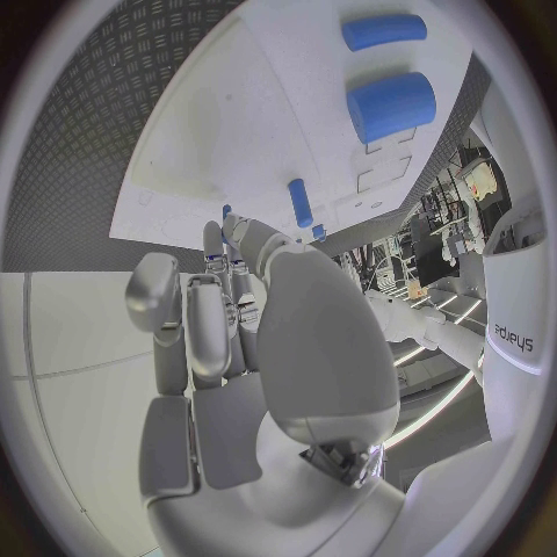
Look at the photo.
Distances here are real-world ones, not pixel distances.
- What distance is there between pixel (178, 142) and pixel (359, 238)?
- Approximately 57.6 cm.
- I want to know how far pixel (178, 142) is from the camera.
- Approximately 7.7 cm.
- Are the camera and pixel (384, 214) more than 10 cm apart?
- Yes.
